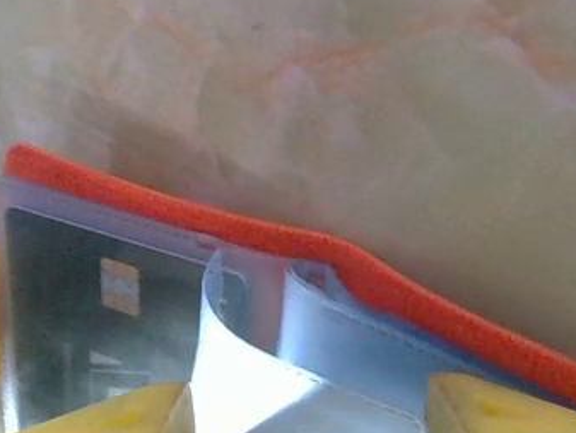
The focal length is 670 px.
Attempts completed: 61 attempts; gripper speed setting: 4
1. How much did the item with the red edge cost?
The photo doesn't show its price, so I can't tell.
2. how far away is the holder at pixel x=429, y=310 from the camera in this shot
Around 0.104 metres.
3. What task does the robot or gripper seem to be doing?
Handling a holder with clear sleeves
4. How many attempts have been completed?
61 attempts
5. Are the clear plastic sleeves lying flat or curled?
Some of the clear sleeves are curled up rather than lying flat.
